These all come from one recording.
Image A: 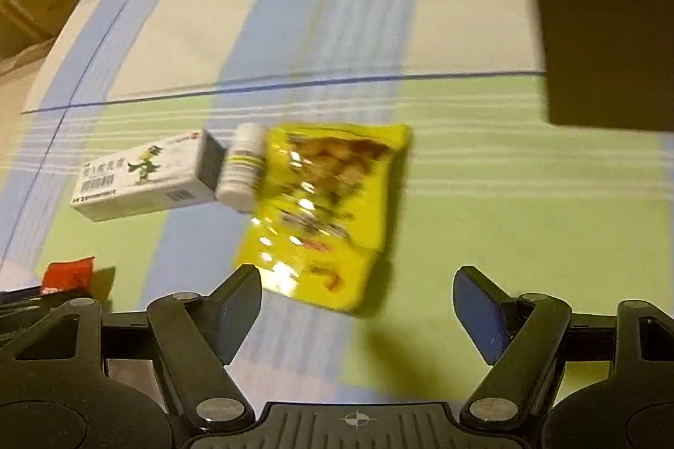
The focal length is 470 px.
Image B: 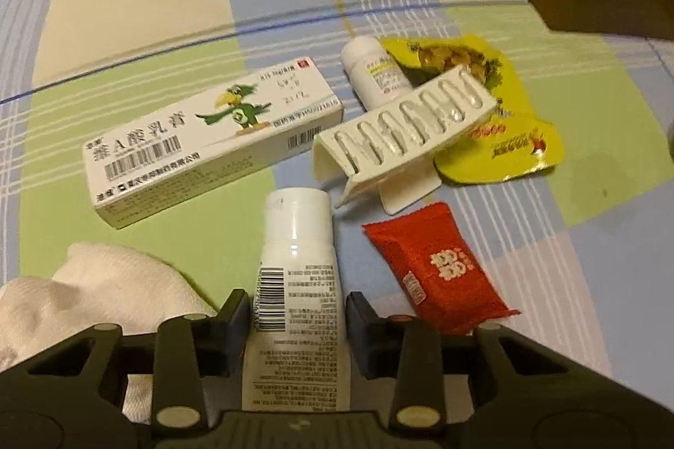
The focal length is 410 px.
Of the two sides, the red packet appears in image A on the left.
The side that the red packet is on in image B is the right.
